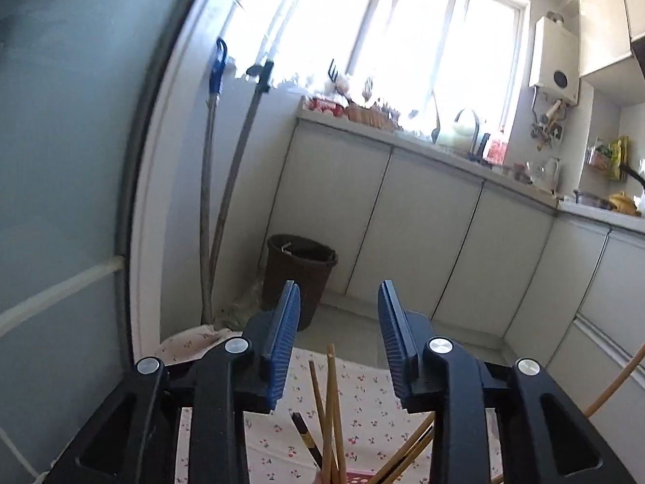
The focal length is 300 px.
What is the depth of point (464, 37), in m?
1.629
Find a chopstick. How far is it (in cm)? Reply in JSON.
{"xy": [338, 446], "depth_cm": 21.1}
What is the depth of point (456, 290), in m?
1.190
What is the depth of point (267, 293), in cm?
102.4
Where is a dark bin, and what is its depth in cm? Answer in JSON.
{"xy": [298, 259], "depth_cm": 94.0}
